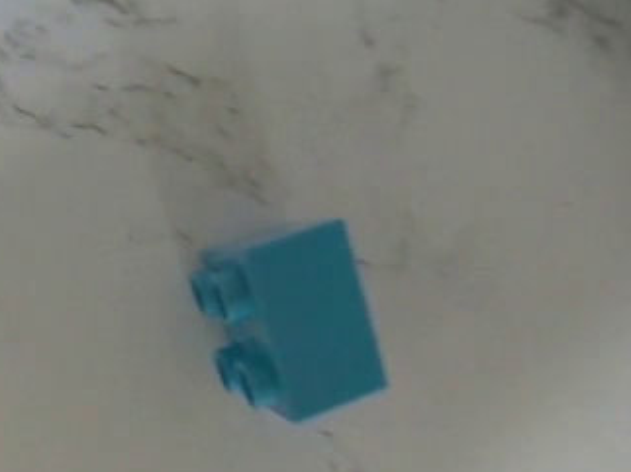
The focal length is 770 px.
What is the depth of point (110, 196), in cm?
14.8
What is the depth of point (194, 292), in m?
0.15
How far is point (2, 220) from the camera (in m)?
0.14
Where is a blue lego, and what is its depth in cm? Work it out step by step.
Pixel: (291, 320)
Edges: (263, 239), (312, 418)
Apparent size = sqrt((312 - 263)**2 + (418 - 239)**2) = 186 px
True size ~ 3.2 cm
Depth = focal length * true size / apparent size = 770 * 3.2 / 186 = 13.2 cm
